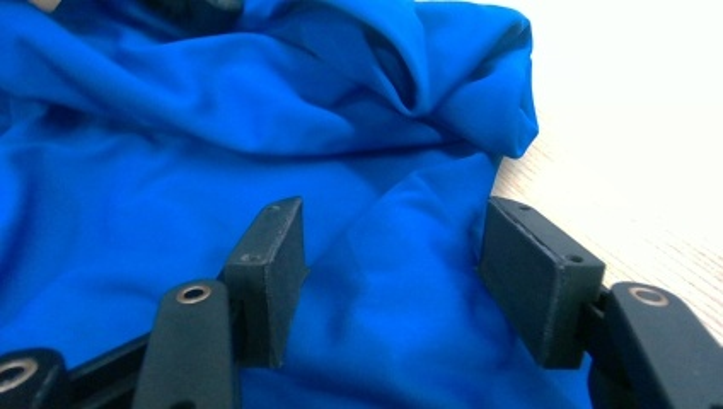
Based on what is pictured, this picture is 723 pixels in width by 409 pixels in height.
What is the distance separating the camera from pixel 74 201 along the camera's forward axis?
11.0cm

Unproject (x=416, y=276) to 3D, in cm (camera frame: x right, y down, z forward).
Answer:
(1.4, 1.7, 9.1)

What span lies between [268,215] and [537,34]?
0.141 meters

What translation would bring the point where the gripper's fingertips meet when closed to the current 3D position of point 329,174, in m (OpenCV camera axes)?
(-0.018, -0.018, 0.003)

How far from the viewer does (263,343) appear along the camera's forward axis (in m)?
0.070

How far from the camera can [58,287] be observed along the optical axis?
0.094m

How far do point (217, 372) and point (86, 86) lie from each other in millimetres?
119

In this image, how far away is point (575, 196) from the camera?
0.119 meters

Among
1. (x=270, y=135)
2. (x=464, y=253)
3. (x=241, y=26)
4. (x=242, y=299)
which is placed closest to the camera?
(x=242, y=299)

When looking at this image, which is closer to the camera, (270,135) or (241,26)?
(270,135)

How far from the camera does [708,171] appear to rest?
0.123m

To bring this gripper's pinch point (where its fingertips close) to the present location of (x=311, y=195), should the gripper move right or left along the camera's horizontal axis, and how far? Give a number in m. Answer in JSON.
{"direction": "left", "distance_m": 0.023}

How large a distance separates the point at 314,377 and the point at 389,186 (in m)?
0.055

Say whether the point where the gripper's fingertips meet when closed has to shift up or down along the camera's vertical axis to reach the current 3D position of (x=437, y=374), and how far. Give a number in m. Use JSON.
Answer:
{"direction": "down", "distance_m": 0.028}

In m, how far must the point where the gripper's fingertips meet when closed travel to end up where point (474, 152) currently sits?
0.036

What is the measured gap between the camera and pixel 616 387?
6.2 cm

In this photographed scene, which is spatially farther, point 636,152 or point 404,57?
point 636,152

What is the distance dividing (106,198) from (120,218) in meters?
0.012

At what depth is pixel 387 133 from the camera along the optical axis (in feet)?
0.385

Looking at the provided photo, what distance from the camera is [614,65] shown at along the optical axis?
0.147 m

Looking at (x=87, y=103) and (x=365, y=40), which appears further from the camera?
(x=87, y=103)

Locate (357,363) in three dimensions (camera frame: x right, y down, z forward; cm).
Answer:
(-0.1, 3.4, 7.9)

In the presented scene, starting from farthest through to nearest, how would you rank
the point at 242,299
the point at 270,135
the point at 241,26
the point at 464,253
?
the point at 241,26, the point at 270,135, the point at 464,253, the point at 242,299

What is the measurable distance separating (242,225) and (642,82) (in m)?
0.157

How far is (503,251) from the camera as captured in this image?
0.084 meters

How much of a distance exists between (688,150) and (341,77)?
0.122 m

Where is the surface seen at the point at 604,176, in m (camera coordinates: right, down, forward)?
(0.082, -0.010, 0.123)
